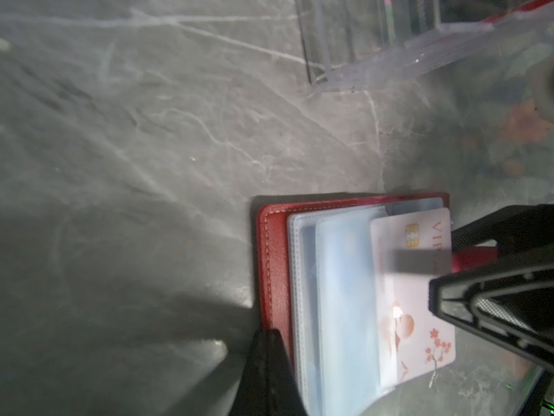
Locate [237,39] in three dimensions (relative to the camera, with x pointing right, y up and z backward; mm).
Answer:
(-16, 64, -95)

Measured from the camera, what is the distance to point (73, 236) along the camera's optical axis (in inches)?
2.67

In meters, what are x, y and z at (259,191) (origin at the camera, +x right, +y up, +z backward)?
(-0.008, 0.007, -0.099)

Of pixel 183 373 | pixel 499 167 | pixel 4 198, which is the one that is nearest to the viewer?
pixel 4 198

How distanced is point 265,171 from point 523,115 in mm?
378

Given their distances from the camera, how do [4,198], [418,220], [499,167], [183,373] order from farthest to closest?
1. [499,167]
2. [418,220]
3. [183,373]
4. [4,198]

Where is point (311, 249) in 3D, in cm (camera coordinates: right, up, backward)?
(1.5, -1.7, -10.3)

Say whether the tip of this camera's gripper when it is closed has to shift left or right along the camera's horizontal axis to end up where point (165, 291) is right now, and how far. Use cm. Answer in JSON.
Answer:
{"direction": "left", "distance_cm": 3.6}

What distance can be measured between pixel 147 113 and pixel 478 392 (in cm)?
34.5

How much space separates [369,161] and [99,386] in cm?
14.9

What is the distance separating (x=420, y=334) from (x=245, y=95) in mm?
148

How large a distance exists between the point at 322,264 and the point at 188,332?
0.196 ft

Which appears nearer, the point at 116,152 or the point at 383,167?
the point at 116,152

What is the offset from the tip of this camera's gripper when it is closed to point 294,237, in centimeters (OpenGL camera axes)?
(1.0, 3.9, -0.6)

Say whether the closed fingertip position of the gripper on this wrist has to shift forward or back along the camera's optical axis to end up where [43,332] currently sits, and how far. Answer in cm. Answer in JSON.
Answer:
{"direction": "back", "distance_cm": 3.0}

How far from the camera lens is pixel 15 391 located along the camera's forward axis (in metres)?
0.061

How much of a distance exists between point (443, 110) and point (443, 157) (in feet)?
0.115

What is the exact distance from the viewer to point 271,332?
9.2cm

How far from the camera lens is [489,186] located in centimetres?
23.7

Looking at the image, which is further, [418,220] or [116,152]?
[418,220]

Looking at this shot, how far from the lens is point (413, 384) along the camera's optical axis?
0.167 m

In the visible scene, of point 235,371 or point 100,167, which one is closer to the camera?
point 100,167

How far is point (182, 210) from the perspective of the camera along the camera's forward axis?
84 millimetres

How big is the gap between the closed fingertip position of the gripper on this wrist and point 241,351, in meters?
0.013

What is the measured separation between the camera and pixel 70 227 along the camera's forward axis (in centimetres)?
6.7

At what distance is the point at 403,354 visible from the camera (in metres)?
0.128

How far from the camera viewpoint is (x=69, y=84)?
67mm
